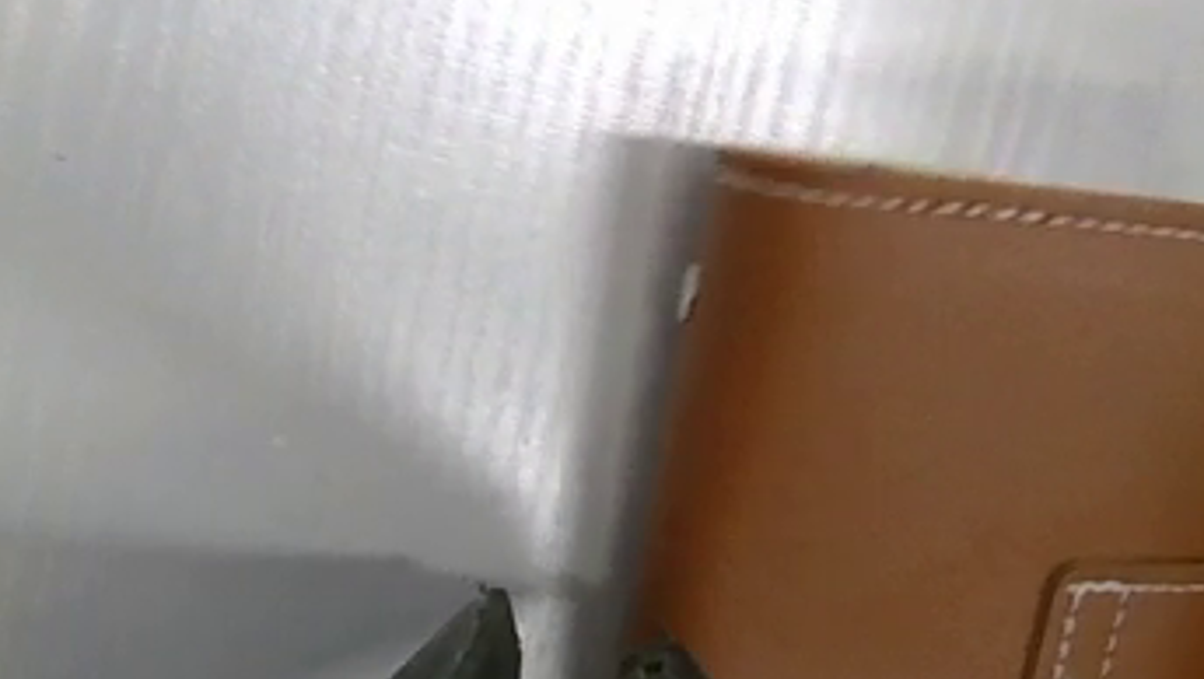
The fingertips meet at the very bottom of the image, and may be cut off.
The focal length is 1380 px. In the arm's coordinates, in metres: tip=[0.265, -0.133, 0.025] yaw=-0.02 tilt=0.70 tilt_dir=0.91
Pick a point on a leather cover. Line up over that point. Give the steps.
Leather cover: pixel (978, 428)
Going straight down, the gripper lands at: (526, 648)
Error right in the picture ≈ 0.043 m
Error up in the picture ≈ 0.026 m
Picture right, in the arm's axes = (cos(yaw), sin(yaw)) = (cos(-0.02), sin(-0.02)) = (1.000, -0.020)
Picture up, in the arm's axes = (-sin(yaw), cos(yaw)) = (0.020, 1.000)
Move = error right * picture right + error up * picture up = 0.043 * (1.000, -0.020) + 0.026 * (0.020, 1.000) = (0.044, 0.025) m
New position = tip + move = (0.265, -0.133) + (0.044, 0.025) = (0.309, -0.108) m
Distance to move = sqrt(0.044^2 + 0.025^2) = 0.051 m
Lined up before the move (within 0.02 m)? 0.051 >= 0.02, so no
